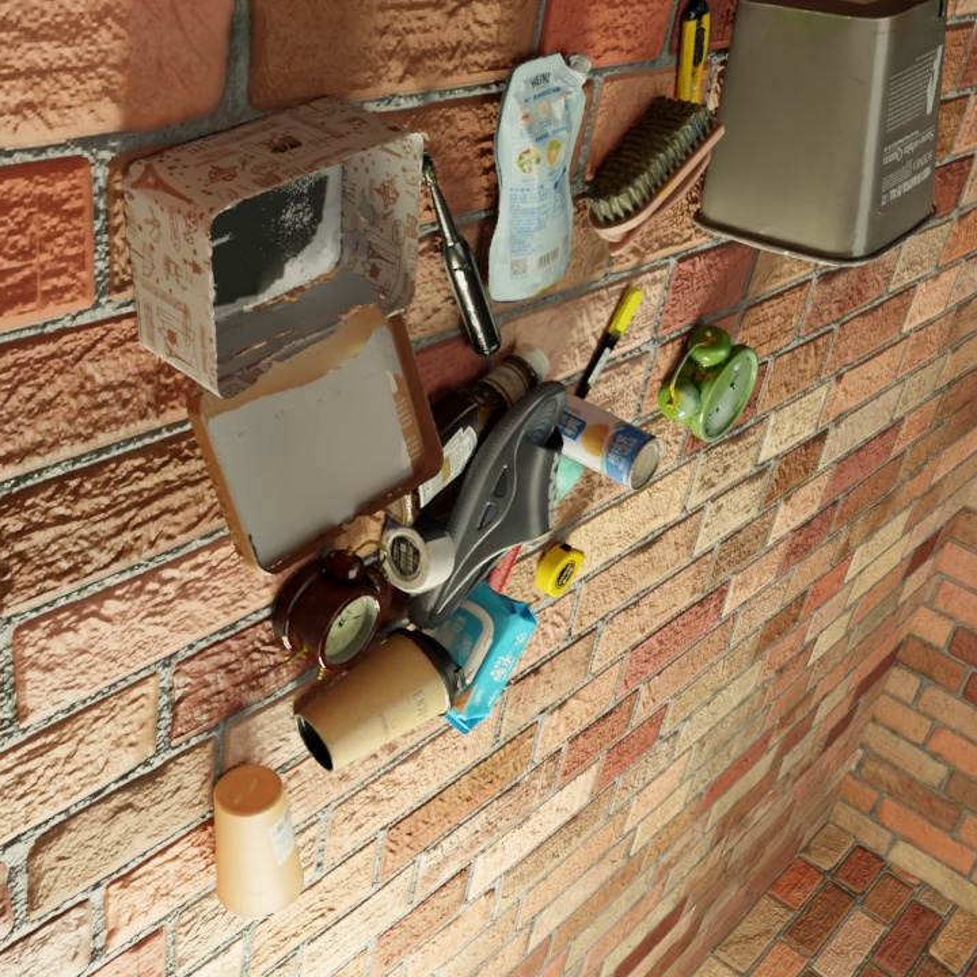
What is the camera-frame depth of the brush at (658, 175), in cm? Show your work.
Edge pixels: (706, 107), (596, 232)
Real span across the view ≈ 14.6 cm
Span in pixels = √((706 - 596)² + (232 - 107)²) = 167 px
Focal length ≈ 1250 px
Depth = focal length · real span / span in pixels = 1250 · 14.6 / 167 = 109.3 cm
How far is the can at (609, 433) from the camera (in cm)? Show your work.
Edge pixels: (558, 421), (656, 470)
Real span across the view ≈ 10.0 cm
Span in pixels = √((656 - 558)² + (470 - 421)²) = 110 px
Depth = focal length · real span / span in pixels = 1250 · 10.0 / 110 = 113.6 cm
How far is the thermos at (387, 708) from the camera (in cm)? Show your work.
Edge pixels: (301, 736), (451, 657)
Real span across the view ≈ 15.3 cm
Span in pixels = √((451 - 301)² + (736 - 657)²) = 170 px
Depth = focal length · real span / span in pixels = 1250 · 15.3 / 170 = 112.5 cm
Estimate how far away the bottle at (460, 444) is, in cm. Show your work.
Edge pixels: (534, 346), (387, 516)
Real span across the view ≈ 19.2 cm
Span in pixels = √((534 - 387)² + (516 - 346)²) = 225 px
Depth = focal length · real span / span in pixels = 1250 · 19.2 / 225 = 106.7 cm
